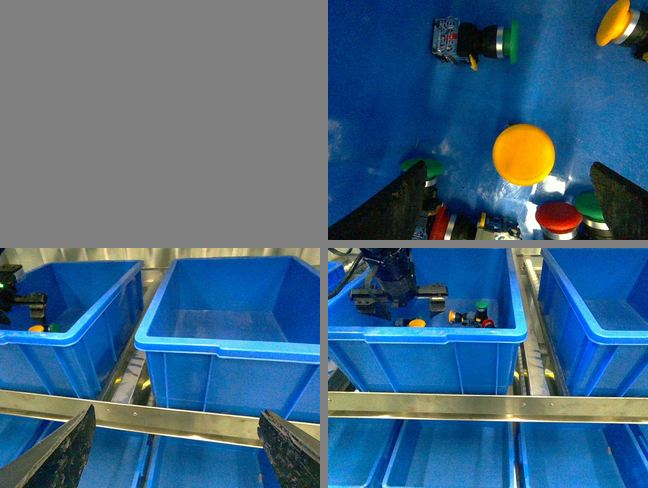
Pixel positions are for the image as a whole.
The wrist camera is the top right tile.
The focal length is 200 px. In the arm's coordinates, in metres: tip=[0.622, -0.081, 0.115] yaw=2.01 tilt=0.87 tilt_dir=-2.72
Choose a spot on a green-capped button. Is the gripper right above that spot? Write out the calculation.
Green-capped button: at (478, 40)
Spot straight below the gripper: (501, 168)
Error right in the image: about -0.017 m
Error up in the image: about 0.103 m
Image right, in the arm's axes = (cos(yaw), sin(yaw)) = (cos(2.01), sin(2.01)) = (-0.425, 0.905)
Image up, in the arm's axes = (-sin(yaw), cos(yaw)) = (-0.905, -0.425)
Move = error right * image right + error up * image up = -0.017 * (-0.425, 0.905) + 0.103 * (-0.905, -0.425) = (-0.086, -0.059) m
Goal = tip + move = (0.622, -0.081) + (-0.086, -0.059) = (0.536, -0.140) m
Distance to move = sqrt((-0.086)^2 + (-0.059)^2) = 0.104 m
Lined up (within 0.02 m)? 0.104 >= 0.02, so no
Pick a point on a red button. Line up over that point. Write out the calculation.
Red button: at (559, 216)
Spot straight below the gripper: (501, 168)
Error right in the image: about 0.052 m
Error up in the image: about -0.031 m
Image right, in the arm's axes = (cos(yaw), sin(yaw)) = (cos(2.01), sin(2.01)) = (-0.425, 0.905)
Image up, in the arm's axes = (-sin(yaw), cos(yaw)) = (-0.905, -0.425)
Move = error right * image right + error up * image up = 0.052 * (-0.425, 0.905) + (-0.031) * (-0.905, -0.425) = (0.006, 0.060) m
Goal = tip + move = (0.622, -0.081) + (0.006, 0.060) = (0.628, -0.021) m
Distance to move = sqrt(0.006^2 + 0.060^2) = 0.060 m
Already lined up (within 0.02 m)? 0.060 >= 0.02, so no
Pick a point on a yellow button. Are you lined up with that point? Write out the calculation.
Yellow button: at (523, 155)
Spot straight below the gripper: (501, 168)
Error right in the image: about 0.012 m
Error up in the image: about 0.007 m
Image right, in the arm's axes = (cos(yaw), sin(yaw)) = (cos(2.01), sin(2.01)) = (-0.425, 0.905)
Image up, in the arm's axes = (-sin(yaw), cos(yaw)) = (-0.905, -0.425)
Move = error right * image right + error up * image up = 0.012 * (-0.425, 0.905) + 0.007 * (-0.905, -0.425) = (-0.011, 0.008) m
Goal = tip + move = (0.622, -0.081) + (-0.011, 0.008) = (0.611, -0.073) m
Distance to move = sqrt((-0.011)^2 + 0.008^2) = 0.014 m
Lined up (within 0.02 m)? 0.014 < 0.02, so yes
